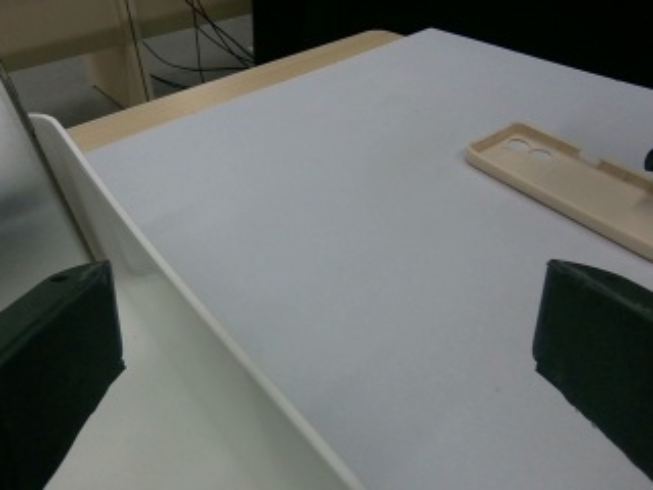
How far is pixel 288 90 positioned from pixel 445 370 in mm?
354

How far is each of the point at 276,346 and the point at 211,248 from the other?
0.090 m

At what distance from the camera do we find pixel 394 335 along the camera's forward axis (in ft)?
0.818

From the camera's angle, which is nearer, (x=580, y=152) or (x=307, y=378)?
(x=307, y=378)

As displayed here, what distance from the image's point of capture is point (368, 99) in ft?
1.549

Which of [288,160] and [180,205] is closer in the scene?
[180,205]

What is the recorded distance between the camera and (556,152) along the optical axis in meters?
0.402

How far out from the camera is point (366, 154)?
15.35 inches

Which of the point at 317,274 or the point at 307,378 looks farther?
the point at 317,274

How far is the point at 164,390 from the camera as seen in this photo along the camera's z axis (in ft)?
0.698

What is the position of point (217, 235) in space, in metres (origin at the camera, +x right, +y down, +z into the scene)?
(-0.076, -0.006, 0.302)

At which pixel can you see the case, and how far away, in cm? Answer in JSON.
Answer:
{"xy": [594, 188], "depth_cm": 36.3}

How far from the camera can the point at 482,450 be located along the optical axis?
0.206m

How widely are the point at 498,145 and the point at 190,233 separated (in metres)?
0.280

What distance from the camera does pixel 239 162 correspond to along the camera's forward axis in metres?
0.372

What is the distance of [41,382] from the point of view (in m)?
0.062

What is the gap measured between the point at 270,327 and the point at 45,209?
0.136 metres

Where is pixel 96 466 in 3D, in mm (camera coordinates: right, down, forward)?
(-100, 97, 185)
